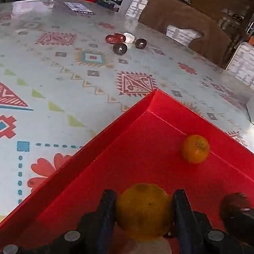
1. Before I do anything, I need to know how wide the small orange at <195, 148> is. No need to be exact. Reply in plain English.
I'd say 3 cm.
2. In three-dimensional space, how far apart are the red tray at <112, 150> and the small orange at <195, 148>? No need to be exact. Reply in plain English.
It comes to 8 cm.
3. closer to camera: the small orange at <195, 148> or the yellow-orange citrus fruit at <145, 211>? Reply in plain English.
The yellow-orange citrus fruit sits closer.
